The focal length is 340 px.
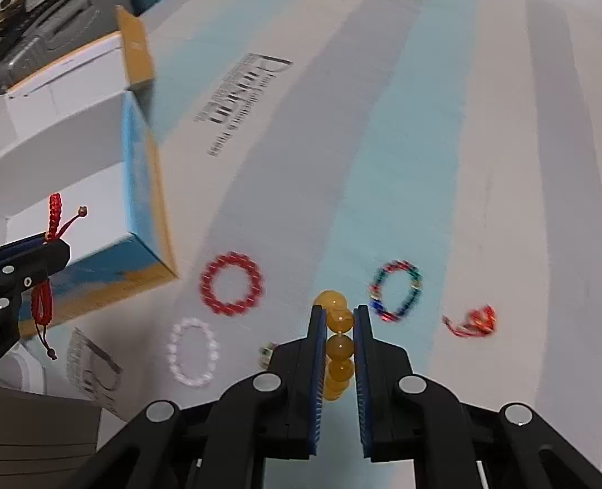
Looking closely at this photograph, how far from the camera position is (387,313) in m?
0.360

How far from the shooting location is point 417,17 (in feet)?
2.086

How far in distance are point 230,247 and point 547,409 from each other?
1.411 feet

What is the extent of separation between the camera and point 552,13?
0.633 metres

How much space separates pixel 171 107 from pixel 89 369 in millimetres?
426

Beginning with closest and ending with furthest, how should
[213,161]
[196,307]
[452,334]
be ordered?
[452,334] → [196,307] → [213,161]

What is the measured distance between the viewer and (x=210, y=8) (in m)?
0.693

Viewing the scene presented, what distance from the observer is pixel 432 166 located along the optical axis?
1.462 ft

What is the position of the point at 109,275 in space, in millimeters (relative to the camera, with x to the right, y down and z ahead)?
(-204, 34, 324)

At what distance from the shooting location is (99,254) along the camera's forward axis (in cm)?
28.5

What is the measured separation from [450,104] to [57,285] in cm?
62.1

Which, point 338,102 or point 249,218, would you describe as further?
point 338,102

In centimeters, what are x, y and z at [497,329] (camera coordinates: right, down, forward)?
(22.2, 10.1, 33.9)

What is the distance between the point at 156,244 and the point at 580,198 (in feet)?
1.992

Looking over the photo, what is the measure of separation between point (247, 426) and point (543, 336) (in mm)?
408

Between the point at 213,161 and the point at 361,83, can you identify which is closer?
the point at 213,161

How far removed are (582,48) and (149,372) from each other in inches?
46.27

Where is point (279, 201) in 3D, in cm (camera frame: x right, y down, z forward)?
(-2.8, -5.3, 42.9)

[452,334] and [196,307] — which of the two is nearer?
[452,334]

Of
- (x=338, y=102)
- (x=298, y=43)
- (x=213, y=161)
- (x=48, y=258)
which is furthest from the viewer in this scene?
(x=298, y=43)

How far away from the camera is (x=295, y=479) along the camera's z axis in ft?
0.959

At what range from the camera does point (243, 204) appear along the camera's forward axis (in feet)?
1.409

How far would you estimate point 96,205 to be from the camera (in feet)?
1.451
